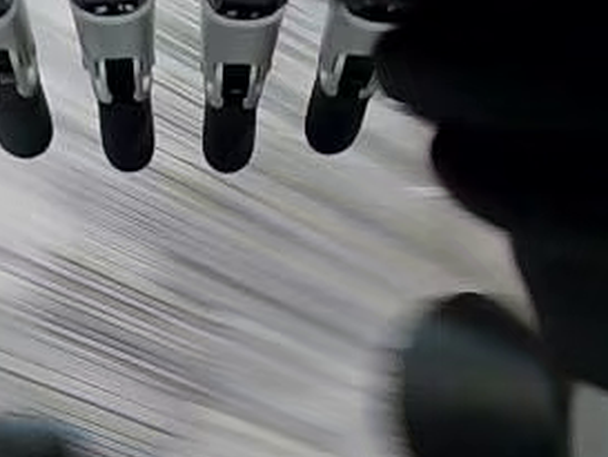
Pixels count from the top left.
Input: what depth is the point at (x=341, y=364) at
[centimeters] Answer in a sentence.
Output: The distance between the lens and the point at (x=341, y=364) is 69.7cm.
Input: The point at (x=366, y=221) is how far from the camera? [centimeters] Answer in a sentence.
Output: The range from the camera to the point at (x=366, y=221) is 74.6cm.
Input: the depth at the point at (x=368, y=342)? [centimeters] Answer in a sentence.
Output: The point at (x=368, y=342) sits 71.6cm from the camera.
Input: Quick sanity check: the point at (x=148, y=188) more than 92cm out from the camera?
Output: no
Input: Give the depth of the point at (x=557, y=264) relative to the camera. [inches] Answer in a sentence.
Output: The point at (x=557, y=264) sits 2.8in from the camera.
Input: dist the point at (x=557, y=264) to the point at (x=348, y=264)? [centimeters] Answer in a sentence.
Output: The point at (x=348, y=264) lies at a distance from the point at (x=557, y=264) of about 65.4cm.
